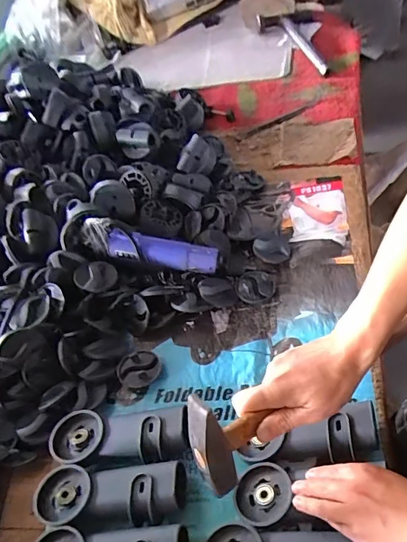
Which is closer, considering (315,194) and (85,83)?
(315,194)

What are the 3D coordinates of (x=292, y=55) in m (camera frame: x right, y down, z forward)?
(0.219, -0.487, 1.143)

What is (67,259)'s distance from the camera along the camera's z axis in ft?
2.192

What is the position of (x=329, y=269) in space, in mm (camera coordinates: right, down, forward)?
(189, 2, 643)

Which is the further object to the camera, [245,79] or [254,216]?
[245,79]

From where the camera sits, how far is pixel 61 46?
126.0 cm

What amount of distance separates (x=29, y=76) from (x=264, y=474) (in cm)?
85.4

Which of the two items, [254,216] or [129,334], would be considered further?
[254,216]

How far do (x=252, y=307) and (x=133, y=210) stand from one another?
25.4cm

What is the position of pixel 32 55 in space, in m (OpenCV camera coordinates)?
(-0.413, -0.511, 1.314)

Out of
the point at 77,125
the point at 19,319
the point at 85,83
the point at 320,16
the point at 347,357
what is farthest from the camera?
the point at 320,16

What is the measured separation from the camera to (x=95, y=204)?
28.46 inches

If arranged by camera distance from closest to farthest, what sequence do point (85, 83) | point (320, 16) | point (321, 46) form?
point (85, 83), point (321, 46), point (320, 16)

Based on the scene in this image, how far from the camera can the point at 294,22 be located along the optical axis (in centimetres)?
123.5

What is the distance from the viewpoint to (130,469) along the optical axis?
46.4 cm

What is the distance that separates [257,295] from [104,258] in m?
0.232

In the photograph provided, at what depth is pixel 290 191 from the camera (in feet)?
2.614

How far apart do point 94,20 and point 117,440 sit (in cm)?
113.1

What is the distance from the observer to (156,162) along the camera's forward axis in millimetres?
878

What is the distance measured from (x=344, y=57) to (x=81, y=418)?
39.05 inches

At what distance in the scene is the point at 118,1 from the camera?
124.1cm

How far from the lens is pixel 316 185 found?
788 millimetres

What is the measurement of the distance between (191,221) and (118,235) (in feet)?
0.395
